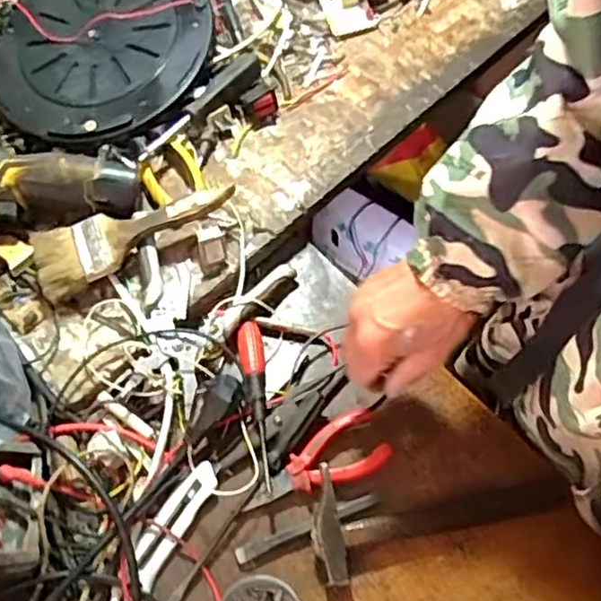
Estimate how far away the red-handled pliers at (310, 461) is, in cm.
56.2
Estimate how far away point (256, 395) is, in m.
0.576
